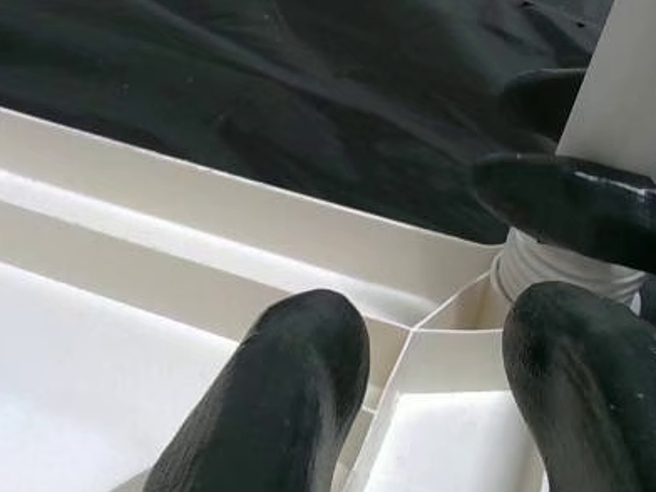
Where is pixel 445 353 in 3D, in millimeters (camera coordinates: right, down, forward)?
(39, 36, 217)

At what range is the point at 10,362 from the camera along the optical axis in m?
0.230

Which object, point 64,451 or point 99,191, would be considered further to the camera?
point 99,191

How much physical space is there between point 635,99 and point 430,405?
0.114 meters

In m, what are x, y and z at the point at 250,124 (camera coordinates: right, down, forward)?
(-0.039, -0.062, 0.354)

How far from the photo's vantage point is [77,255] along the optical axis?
25.2 cm

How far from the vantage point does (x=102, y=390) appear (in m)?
0.223

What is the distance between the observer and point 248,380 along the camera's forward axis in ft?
0.229

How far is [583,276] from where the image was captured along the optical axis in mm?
198

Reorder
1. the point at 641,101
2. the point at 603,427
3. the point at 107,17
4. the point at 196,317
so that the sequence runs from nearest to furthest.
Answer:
the point at 603,427 < the point at 641,101 < the point at 196,317 < the point at 107,17

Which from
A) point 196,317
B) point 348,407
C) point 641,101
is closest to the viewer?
point 348,407

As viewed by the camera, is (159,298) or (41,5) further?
(41,5)

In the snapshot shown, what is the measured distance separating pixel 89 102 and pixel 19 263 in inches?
4.77

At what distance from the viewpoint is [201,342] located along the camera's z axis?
243 millimetres

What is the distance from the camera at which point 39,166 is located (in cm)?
29.6

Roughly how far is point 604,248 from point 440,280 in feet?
0.301

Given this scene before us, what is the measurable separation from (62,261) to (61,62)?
0.173m

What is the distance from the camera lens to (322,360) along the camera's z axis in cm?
7.9

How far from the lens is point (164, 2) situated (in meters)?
0.460

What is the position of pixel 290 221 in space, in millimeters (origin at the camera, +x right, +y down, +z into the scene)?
(-15, -9, 271)

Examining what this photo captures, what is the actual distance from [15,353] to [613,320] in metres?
0.212

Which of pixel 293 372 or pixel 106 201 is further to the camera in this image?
pixel 106 201
